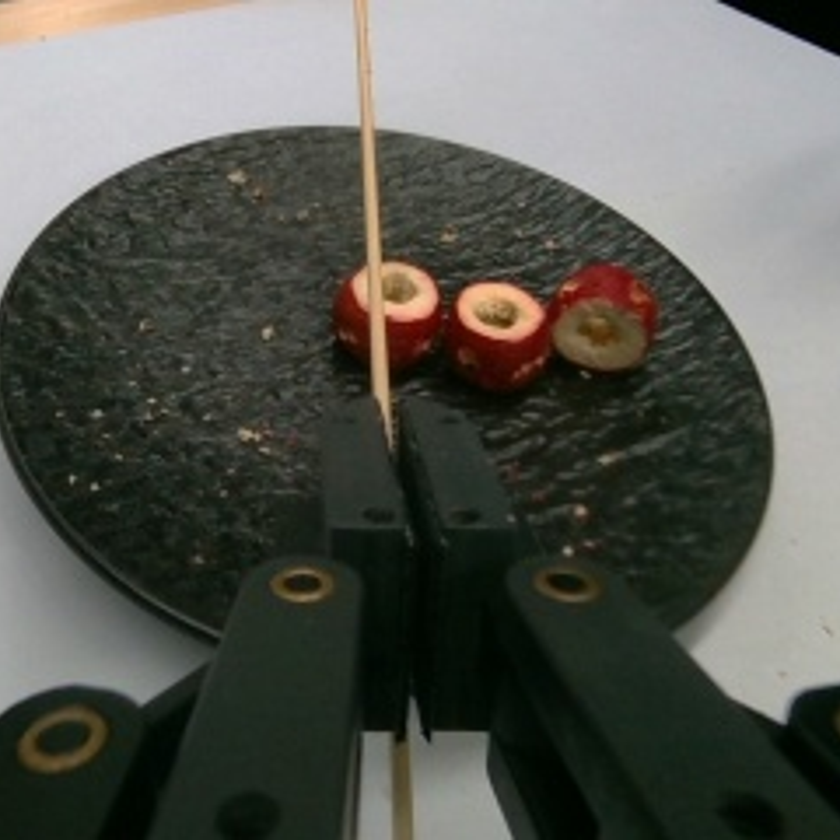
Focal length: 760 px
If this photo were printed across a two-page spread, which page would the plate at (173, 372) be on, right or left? Left.
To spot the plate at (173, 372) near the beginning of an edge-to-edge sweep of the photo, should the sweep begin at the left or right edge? Left.
